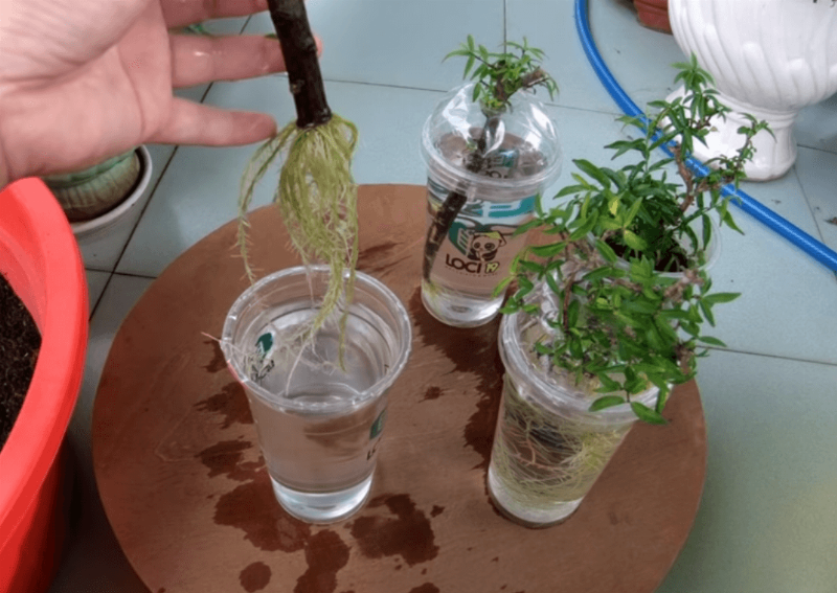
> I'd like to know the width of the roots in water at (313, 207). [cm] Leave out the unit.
5.3
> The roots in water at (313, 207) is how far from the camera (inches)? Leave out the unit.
17.8
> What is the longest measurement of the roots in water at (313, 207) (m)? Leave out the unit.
0.113
